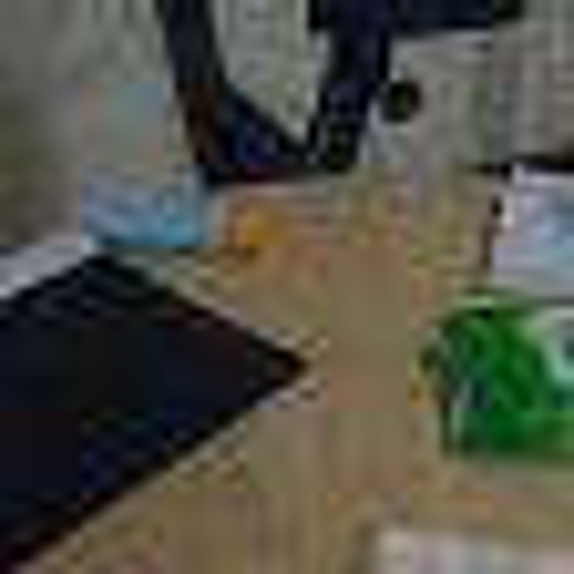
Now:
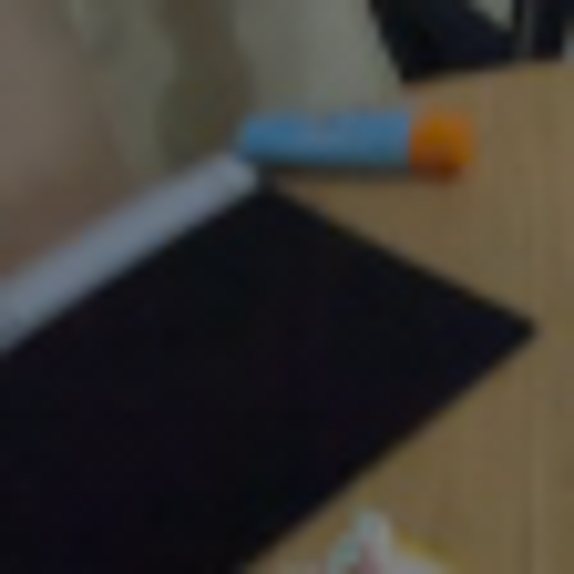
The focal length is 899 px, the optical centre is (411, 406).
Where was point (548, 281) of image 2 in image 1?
[320, 335]
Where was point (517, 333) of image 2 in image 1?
[296, 367]
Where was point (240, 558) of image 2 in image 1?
[95, 505]
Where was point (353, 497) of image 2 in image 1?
[175, 469]
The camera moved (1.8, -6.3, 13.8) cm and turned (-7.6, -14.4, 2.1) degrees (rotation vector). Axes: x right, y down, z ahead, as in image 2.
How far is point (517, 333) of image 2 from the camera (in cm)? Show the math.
In image 1: (296, 367)
Lens distortion: small
Without the rotation = (296, 367) rotated by (7.6, 14.4, -2.1) degrees = (520, 246)
Disparity in y = 246 − 333 = -87 px
Pixels from centre = 246 − 406 = -160 px
Depth = (focal length × move down − pixels from centre × move ahead) ÷ disparity = (899 × (-6.3) − (-160) × 13.8) ÷ (-87) = (-5663.7 − (-2208)) ÷ (-87) = -3455.7 ÷ (-87) = 39.7 cm
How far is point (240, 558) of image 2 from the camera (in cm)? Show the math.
In image 1: (95, 505)
Lens distortion: too large to triangulate
Depth by eye ≈ 32.9 cm
